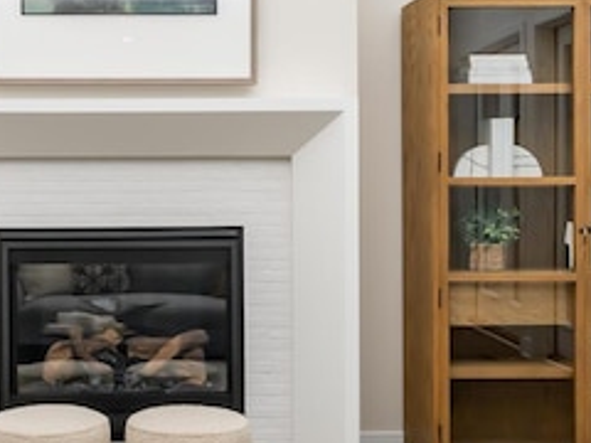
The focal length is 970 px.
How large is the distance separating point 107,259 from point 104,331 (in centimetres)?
27

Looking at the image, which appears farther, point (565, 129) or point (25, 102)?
point (565, 129)

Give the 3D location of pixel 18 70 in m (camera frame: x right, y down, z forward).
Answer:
(-0.98, -0.54, 3.35)

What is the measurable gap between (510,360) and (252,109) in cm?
145

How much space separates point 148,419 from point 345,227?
38.1 inches

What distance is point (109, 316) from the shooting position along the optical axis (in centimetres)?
362

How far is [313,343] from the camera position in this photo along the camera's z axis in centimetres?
361

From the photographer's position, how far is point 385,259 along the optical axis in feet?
13.8

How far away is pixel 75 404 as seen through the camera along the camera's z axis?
345 cm

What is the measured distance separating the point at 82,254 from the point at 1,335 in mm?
421

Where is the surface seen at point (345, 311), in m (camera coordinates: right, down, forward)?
(0.17, 0.32, 3.49)

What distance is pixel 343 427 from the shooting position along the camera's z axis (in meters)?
3.48

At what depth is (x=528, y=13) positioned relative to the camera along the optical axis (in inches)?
153

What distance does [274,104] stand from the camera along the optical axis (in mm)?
3426

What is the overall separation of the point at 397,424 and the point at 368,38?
5.39ft

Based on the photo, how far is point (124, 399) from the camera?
11.6 ft

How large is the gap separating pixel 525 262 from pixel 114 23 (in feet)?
5.99

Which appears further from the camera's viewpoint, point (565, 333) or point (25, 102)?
point (565, 333)

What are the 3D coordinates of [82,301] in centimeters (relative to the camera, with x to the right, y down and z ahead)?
(-80, 30, 359)

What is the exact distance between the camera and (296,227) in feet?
12.0
